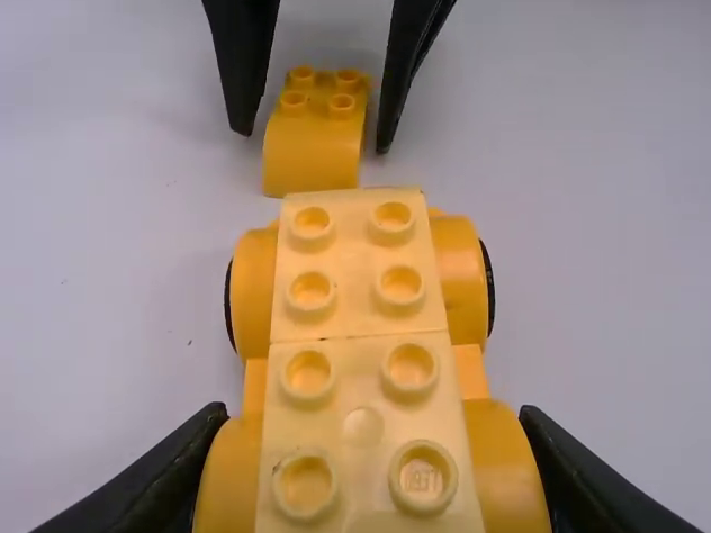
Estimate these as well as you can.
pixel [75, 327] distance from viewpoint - 4.8 inches
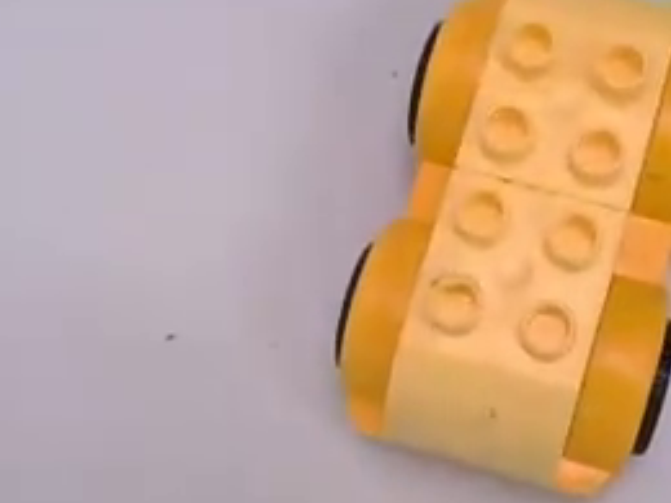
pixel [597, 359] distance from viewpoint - 6.6 inches
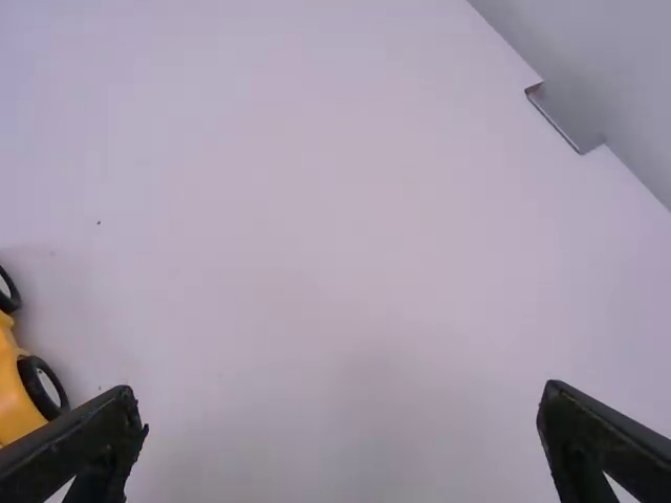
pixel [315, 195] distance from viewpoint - 8.8 inches
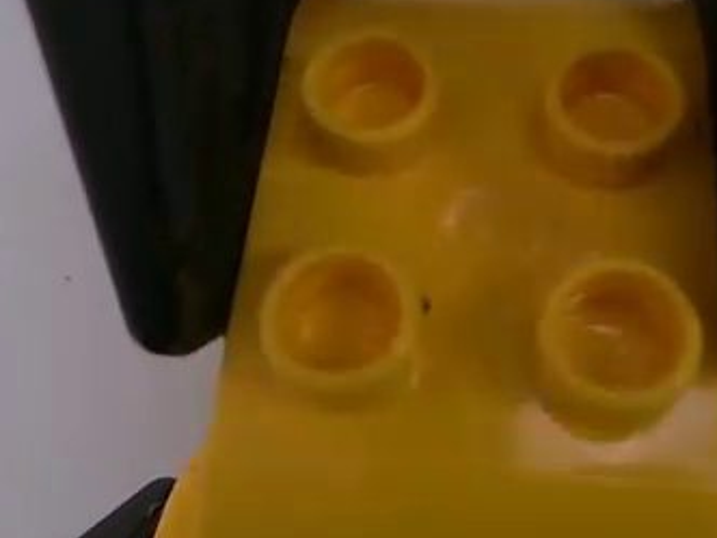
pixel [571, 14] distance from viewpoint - 2.4 inches
